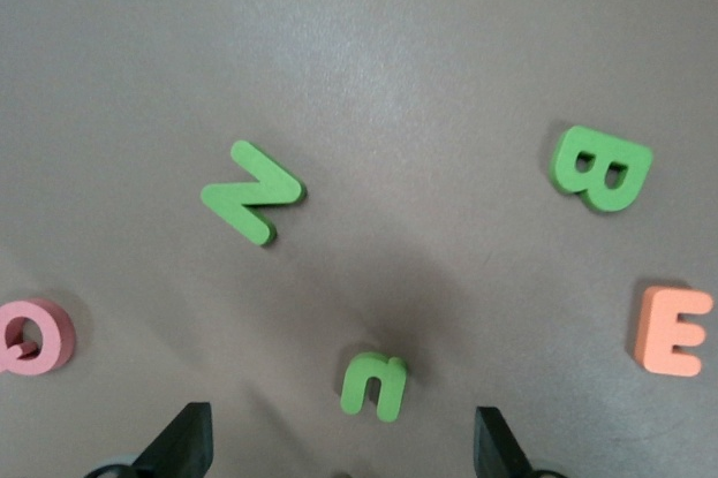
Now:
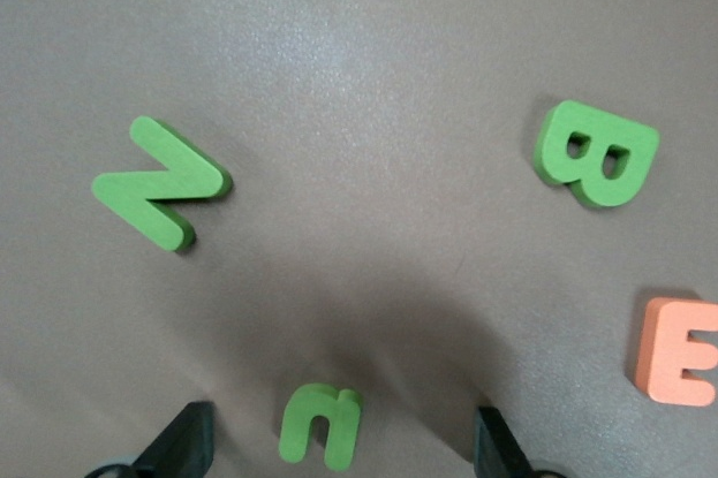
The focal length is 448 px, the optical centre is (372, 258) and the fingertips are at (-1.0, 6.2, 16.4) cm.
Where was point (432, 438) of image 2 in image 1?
[465, 397]
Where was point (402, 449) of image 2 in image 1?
[440, 406]
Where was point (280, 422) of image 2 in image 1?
[342, 382]
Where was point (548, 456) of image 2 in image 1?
[560, 417]
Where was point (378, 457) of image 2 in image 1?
[420, 412]
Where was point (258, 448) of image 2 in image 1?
[323, 404]
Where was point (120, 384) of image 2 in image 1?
[215, 350]
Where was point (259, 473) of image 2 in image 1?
[323, 424]
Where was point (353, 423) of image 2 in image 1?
[400, 383]
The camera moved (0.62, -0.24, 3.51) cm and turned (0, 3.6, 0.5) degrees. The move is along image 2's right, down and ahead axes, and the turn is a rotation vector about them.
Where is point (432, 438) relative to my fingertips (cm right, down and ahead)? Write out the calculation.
Same point in image 1: (465, 397)
Lens distortion: small
Without the rotation = (465, 397) rotated by (0, -3.6, -0.5) degrees = (437, 395)
Disparity in y = 395 - 438 = -43 px
Pixels from centre = 395 - 258 = 137 px
Depth = (focal length × move down - pixels from centre × move ahead) / disparity = (448 × (-0.24) - 137 × 3.51) / (-43) = (-107.52 - 480.87) / (-43) = -588.39 / (-43) = 13.7 cm
Right of the camera = (x - centre x) × depth / focal length = (432 - 372) × 13.7 / 448 = 1.8 cm
Down from the camera = (y - centre y) × depth / focal length = (438 - 258) × 13.7 / 448 = 5.5 cm
Offset = (right, down, depth) - fingertips = (1.8, 5.5, 13.7) - (-1.0, 6.2, 16.4) = (2.8, -0.7, -2.7) cm
Between the fingers? maybe
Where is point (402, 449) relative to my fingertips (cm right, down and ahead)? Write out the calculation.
Same point in image 1: (440, 406)
Lens distortion: small
Without the rotation = (440, 406) rotated by (0, -3.6, -0.5) degrees = (413, 404)
Disparity in y = 404 - 449 = -45 px
Pixels from centre = 404 - 258 = 146 px
Depth = (focal length × move down - pixels from centre × move ahead) / disparity = (448 × (-0.24) - 146 × 3.51) / (-45) = (-107.52 - 512.46) / (-45) = -619.98 / (-45) = 13.8 cm
Right of the camera = (x - centre x) × depth / focal length = (402 - 372) × 13.8 / 448 = 0.9 cm
Down from the camera = (y - centre y) × depth / focal length = (449 - 258) × 13.8 / 448 = 5.9 cm
Offset = (right, down, depth) - fingertips = (0.9, 5.9, 13.8) - (-1.0, 6.2, 16.4) = (1.9, -0.3, -2.6) cm
Between the fingers? maybe
